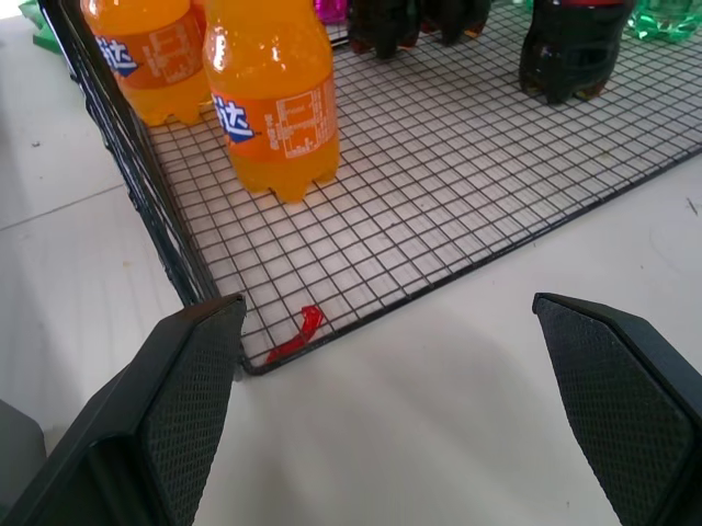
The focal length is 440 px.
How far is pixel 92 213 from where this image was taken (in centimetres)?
25.3

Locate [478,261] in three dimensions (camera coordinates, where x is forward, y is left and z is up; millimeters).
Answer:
(209, -62, 2)

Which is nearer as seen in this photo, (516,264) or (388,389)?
(388,389)

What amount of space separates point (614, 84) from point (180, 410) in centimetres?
36.0

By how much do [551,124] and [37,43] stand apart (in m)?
0.392

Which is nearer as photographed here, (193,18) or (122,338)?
(122,338)

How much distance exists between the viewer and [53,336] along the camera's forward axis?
0.200 m

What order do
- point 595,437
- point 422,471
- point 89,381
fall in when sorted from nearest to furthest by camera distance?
point 595,437 → point 422,471 → point 89,381

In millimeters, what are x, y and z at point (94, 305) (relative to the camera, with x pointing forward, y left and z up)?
(210, 125, -20)

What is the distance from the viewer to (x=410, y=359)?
17.8 cm

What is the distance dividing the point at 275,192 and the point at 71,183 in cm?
13.4

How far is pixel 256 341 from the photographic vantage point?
0.191 meters

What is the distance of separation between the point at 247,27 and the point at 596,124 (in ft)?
0.740

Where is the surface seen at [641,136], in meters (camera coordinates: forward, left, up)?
(0.267, -0.181, 0.080)

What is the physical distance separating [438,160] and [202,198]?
0.143 metres

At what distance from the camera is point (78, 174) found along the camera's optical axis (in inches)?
10.93

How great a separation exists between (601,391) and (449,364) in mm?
100

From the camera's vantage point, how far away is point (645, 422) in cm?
6.6

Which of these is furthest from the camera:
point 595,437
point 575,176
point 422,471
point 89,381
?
point 575,176

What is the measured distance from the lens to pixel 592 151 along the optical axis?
25.9cm

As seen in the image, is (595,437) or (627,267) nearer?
(595,437)

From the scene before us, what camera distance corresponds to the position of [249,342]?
0.626 feet

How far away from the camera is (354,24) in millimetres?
332
